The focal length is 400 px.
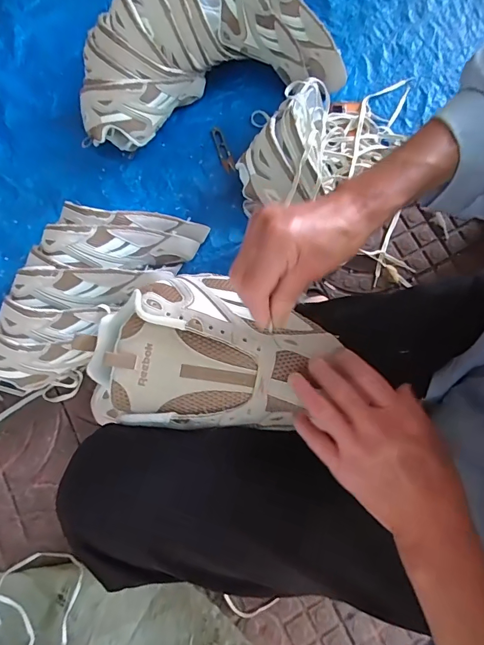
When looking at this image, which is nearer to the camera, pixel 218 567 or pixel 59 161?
pixel 218 567

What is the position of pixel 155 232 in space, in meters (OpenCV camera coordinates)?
(-0.135, -0.142, 0.629)

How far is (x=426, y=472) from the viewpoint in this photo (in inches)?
10.35

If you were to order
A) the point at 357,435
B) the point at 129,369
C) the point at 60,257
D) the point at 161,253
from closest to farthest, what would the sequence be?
1. the point at 357,435
2. the point at 129,369
3. the point at 60,257
4. the point at 161,253

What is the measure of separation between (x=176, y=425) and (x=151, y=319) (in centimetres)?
9.1

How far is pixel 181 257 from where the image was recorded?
0.675 meters

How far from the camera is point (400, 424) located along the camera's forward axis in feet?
0.902

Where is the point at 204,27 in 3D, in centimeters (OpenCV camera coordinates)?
(-6.2, -49.2, 65.3)

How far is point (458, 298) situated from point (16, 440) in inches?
27.04

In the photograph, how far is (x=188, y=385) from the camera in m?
0.333

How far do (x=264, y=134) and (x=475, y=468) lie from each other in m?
0.531

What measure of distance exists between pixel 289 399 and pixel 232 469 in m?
0.069

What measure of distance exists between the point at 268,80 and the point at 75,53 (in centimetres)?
41.9

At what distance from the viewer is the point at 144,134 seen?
71.3cm

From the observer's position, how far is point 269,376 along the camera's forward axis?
0.334 meters

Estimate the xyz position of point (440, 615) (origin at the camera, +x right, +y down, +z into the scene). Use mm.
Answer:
(120, 176, 252)

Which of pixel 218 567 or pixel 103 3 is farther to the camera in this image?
pixel 103 3

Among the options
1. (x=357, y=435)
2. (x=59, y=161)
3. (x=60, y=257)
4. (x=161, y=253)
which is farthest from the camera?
(x=59, y=161)

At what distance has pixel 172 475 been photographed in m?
0.302

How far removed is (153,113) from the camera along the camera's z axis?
2.286 feet

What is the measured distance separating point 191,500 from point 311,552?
94 mm

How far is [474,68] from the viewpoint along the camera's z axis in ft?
0.925

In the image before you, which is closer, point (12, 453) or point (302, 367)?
point (302, 367)
